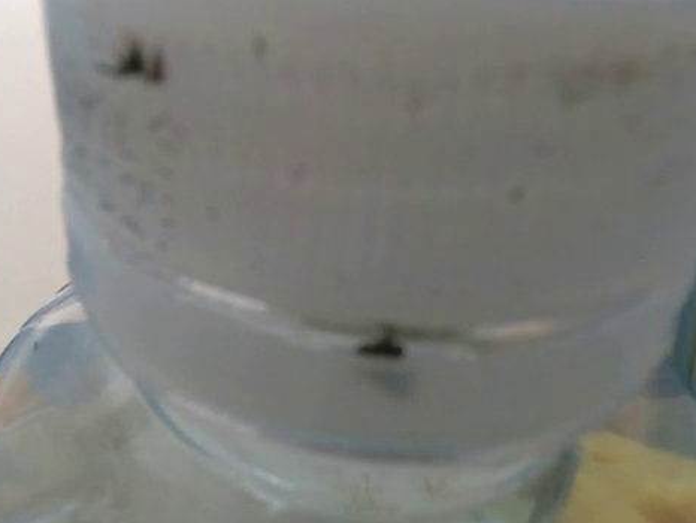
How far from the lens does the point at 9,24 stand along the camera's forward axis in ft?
0.753

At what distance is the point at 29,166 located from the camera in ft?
0.831

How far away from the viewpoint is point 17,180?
0.254 m

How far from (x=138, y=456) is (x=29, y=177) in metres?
0.223

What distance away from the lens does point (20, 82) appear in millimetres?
239

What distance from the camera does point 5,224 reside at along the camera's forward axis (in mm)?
261

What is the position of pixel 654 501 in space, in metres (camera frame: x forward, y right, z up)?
(0.069, 0.035, -0.027)

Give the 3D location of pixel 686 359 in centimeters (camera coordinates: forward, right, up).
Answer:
(36.0, 19.9, -5.7)

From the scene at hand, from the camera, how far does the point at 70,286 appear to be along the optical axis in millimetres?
279

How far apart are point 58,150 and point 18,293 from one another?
2.93 inches

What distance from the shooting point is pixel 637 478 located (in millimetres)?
74

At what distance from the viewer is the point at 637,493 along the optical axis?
7.1 centimetres

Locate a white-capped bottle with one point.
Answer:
(405,178)
